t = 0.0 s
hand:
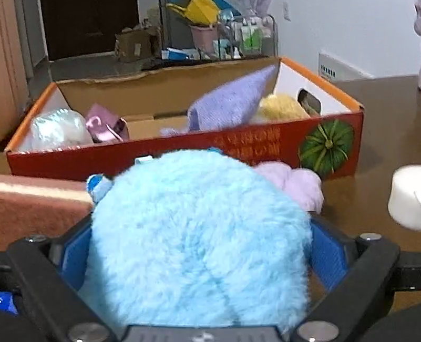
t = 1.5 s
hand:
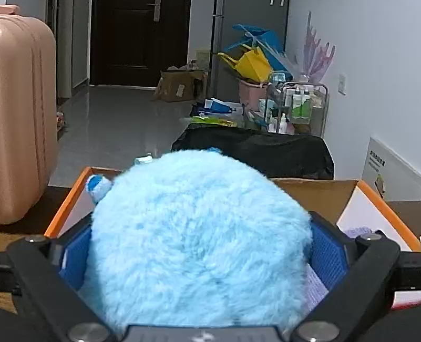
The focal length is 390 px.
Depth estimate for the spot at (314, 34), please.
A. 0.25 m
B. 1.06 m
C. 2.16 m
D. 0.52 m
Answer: C
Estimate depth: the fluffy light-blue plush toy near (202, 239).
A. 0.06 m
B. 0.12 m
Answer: B
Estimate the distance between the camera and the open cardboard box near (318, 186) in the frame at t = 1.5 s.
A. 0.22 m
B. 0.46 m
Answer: B
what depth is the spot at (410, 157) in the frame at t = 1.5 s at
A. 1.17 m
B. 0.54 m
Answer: A
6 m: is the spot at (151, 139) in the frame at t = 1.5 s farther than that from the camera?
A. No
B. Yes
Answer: A
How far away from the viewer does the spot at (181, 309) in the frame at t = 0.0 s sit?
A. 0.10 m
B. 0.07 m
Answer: A
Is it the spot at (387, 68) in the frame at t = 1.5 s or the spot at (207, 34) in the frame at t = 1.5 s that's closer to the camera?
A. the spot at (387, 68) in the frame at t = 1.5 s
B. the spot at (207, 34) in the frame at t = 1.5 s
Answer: A
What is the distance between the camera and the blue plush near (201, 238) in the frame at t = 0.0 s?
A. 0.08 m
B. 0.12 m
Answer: B
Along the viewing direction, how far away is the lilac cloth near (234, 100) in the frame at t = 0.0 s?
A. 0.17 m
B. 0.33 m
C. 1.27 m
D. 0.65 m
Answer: B
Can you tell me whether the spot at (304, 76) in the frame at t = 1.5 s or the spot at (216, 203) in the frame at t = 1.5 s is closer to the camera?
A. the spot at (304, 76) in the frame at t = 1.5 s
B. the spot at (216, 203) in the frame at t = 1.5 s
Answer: B
